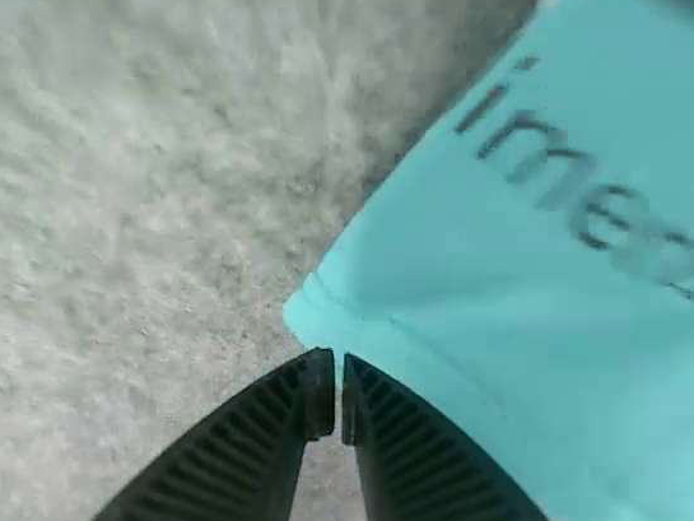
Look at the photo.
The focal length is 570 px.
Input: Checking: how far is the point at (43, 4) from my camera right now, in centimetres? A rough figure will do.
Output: 14 cm.
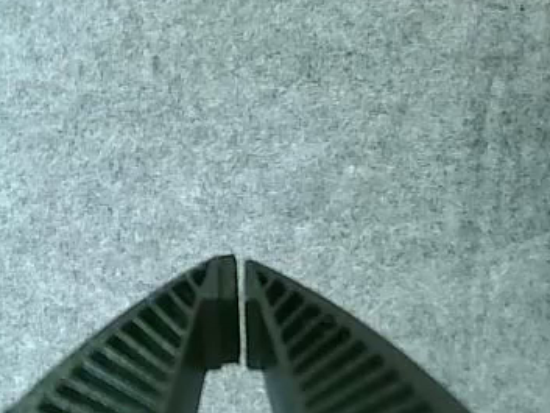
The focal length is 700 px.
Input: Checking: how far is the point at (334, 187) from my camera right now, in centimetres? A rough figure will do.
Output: 26 cm.
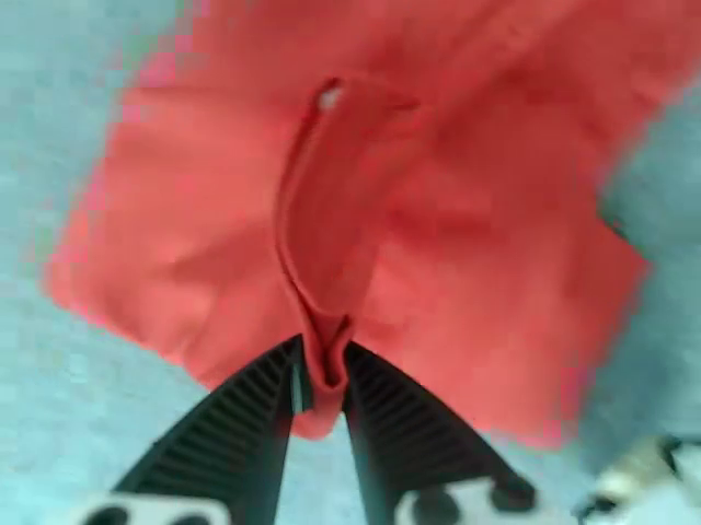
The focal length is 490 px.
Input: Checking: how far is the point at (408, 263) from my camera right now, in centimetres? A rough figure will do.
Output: 20 cm.
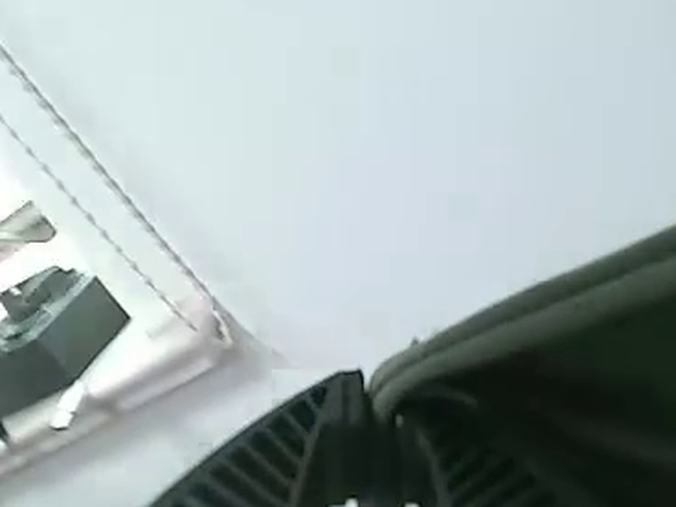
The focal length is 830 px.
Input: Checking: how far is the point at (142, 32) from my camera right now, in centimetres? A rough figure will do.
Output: 46 cm.
